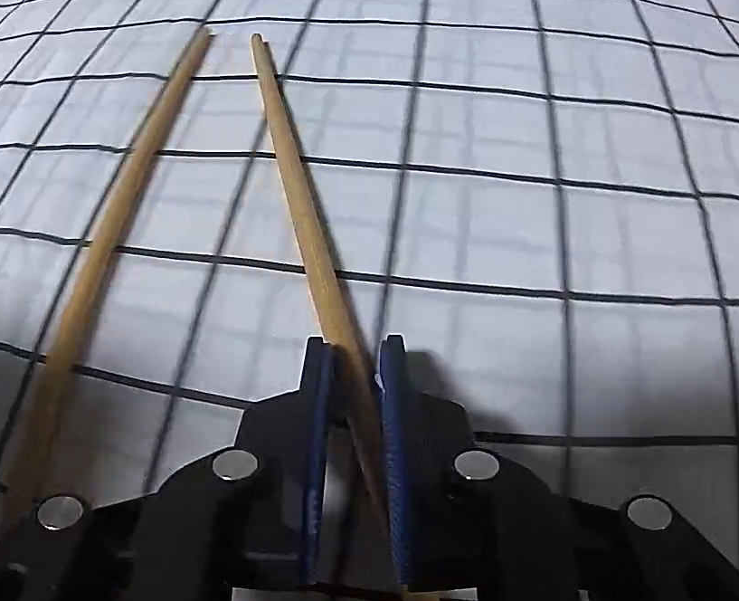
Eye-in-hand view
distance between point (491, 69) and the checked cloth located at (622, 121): 50 mm
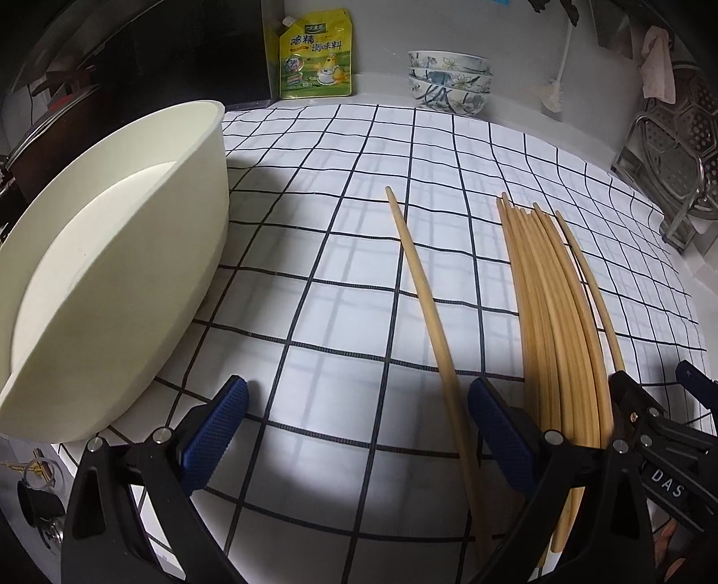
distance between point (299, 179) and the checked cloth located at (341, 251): 91 mm
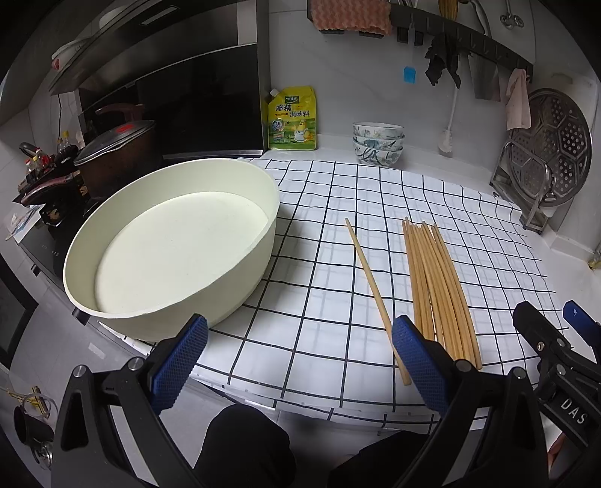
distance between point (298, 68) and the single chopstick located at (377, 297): 555 mm
